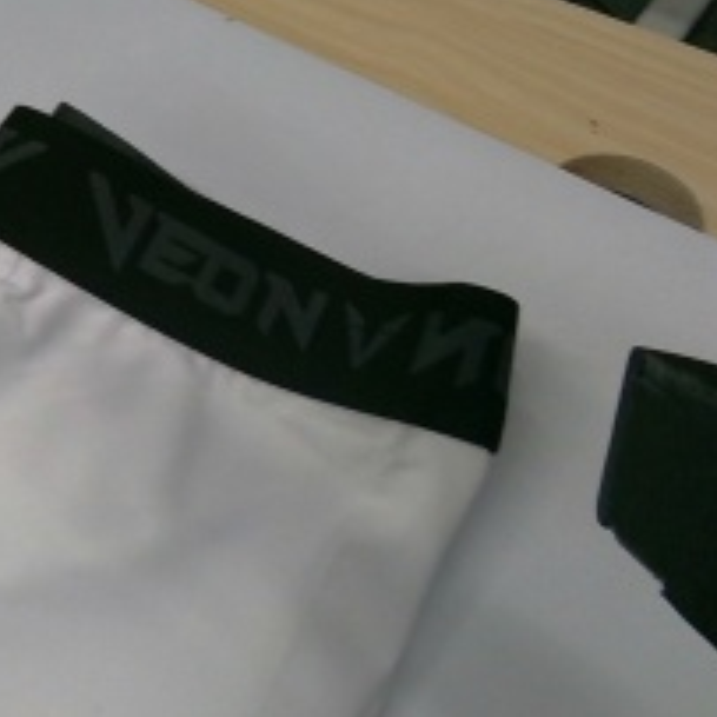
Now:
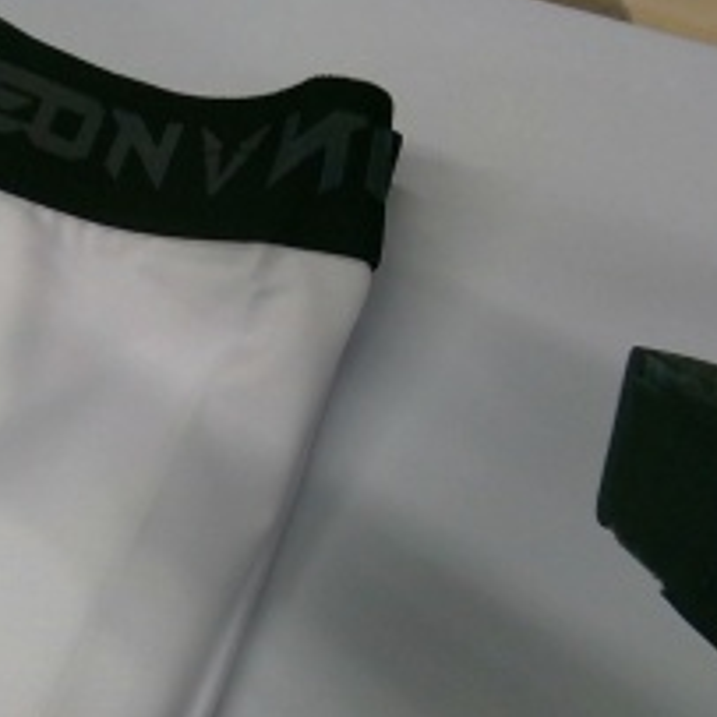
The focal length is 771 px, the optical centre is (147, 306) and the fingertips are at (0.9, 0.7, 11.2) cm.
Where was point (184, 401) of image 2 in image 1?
[321, 548]
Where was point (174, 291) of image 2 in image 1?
[314, 446]
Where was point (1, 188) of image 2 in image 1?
[164, 333]
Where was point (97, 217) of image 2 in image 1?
[247, 369]
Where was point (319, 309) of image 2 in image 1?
[446, 488]
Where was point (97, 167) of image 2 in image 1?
[250, 325]
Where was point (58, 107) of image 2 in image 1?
[220, 266]
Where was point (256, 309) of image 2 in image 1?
[390, 477]
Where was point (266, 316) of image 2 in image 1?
[399, 485]
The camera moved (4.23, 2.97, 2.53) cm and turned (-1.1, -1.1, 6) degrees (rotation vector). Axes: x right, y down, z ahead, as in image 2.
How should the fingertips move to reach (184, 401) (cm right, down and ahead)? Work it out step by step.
In image 1: (321, 548)
Lens distortion: small
Corrected for the turn = (321, 548) rotated by (1.1, 1.1, -6) degrees = (359, 513)
Shift in x = 359 − 184 = 175 px
Pixels from centre = 359 − 147 = 212 px
Depth = (focal length × move right − pixels from centre × move ahead) / shift = (771 × 4.23 − 212 × 2.53) / 175 = (3261.33 − 536.36) / 175 = 2724.97 / 175 = 15.6 cm
Right of the camera = (x − centre x) × depth / focal length = (184 − 147) × 15.6 / 771 = 0.7 cm
Down from the camera = (y − centre y) × depth / focal length = (401 − 306) × 15.6 / 771 = 1.9 cm
Offset = (right, down, depth) − fingertips = (0.7, 1.9, 15.6) − (0.9, 0.7, 11.2) = (-0.2, 1.2, 4.4) cm
Between the fingers? no
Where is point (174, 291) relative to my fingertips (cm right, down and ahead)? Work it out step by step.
In image 1: (314, 446)
Lens distortion: small
Corrected for the turn = (314, 446) rotated by (1.1, 1.1, -6) degrees = (342, 412)
Shift in x = 342 − 174 = 168 px
Pixels from centre = 342 − 147 = 195 px
Depth = (focal length × move right − pixels from centre × move ahead) / shift = (771 × 4.23 − 195 × 2.53) / 168 = (3261.33 − 493.35) / 168 = 2767.98 / 168 = 16.5 cm
Right of the camera = (x − centre x) × depth / focal length = (174 − 147) × 16.5 / 771 = 0.6 cm
Down from the camera = (y − centre y) × depth / focal length = (291 − 306) × 16.5 / 771 = -0.3 cm
Offset = (right, down, depth) − fingertips = (0.6, -0.3, 16.5) − (0.9, 0.7, 11.2) = (-0.3, -1.0, 5.3) cm
Between the fingers? no
